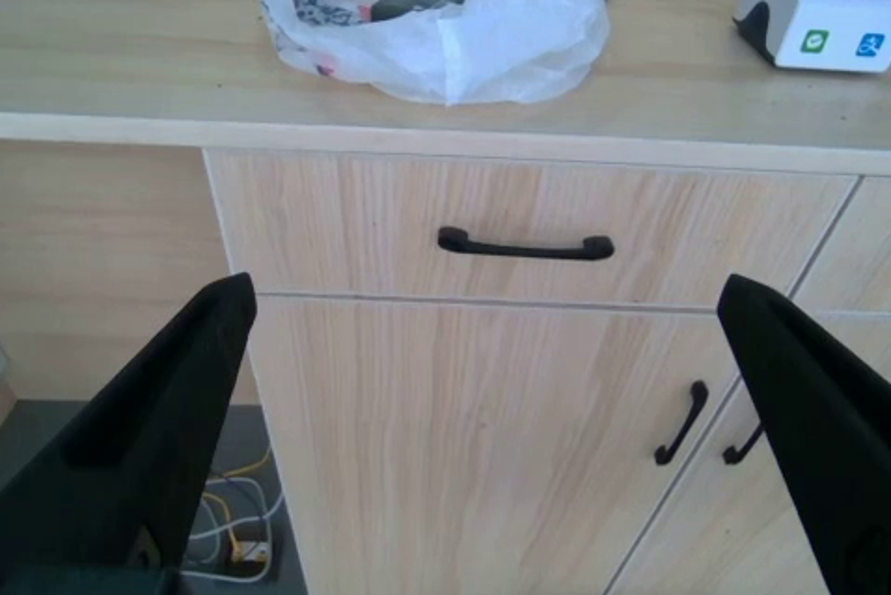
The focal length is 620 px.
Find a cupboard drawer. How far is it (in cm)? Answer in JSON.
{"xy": [332, 219], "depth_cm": 45.1}
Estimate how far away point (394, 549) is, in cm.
81.7
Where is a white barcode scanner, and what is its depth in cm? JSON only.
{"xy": [822, 19], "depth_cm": 48.6}
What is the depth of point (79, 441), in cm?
8.4
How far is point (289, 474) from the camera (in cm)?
68.8
